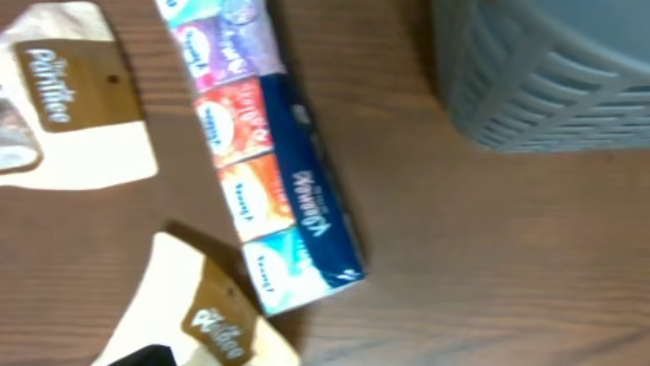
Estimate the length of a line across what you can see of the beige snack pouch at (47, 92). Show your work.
Actual size ≈ 14.3 cm
Edges: (45, 4), (50, 189)
Apparent size = √((50 − 45)² + (189 − 4)²) = 185 px
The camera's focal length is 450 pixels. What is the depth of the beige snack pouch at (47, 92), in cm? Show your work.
Depth = focal length × actual size ÷ apparent size = 450 × 14.3 ÷ 185 = 34.8 cm
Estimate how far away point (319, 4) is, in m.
0.384
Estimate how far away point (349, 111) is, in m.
0.376
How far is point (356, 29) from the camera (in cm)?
38.3
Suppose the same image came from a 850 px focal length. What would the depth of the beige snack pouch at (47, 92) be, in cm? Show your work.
Depth = focal length × actual size ÷ apparent size = 850 × 14.3 ÷ 185 = 65.7 cm
